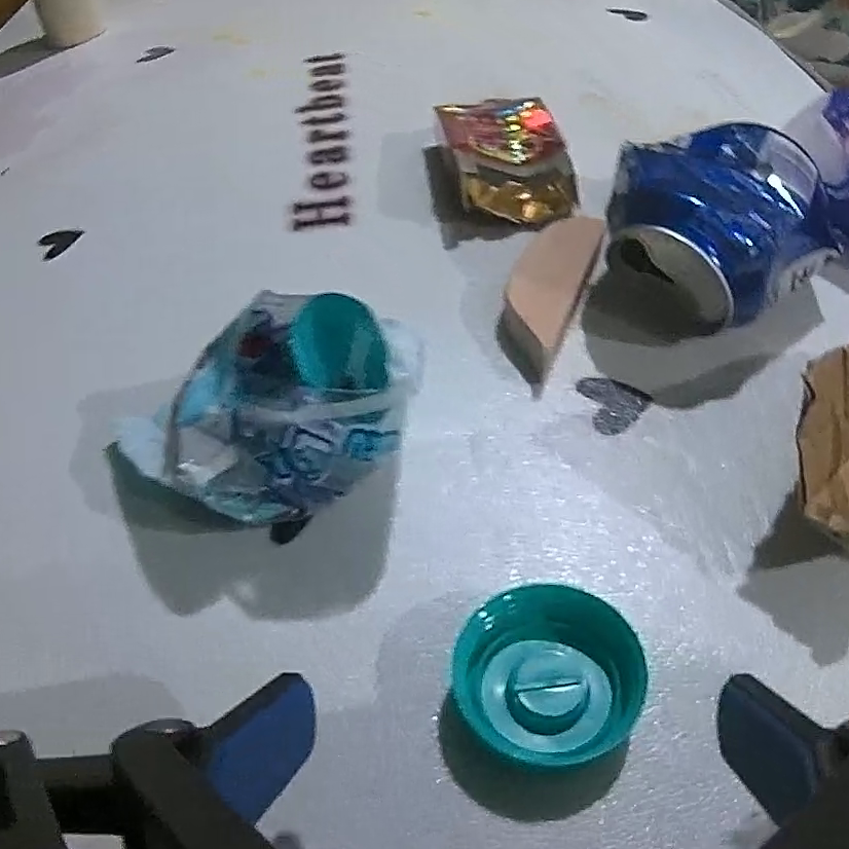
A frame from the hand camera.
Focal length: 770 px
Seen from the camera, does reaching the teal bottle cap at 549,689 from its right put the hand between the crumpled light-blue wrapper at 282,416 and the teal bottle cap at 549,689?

no

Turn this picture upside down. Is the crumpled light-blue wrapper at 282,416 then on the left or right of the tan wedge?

right

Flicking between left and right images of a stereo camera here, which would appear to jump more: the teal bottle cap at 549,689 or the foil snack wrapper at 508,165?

the teal bottle cap

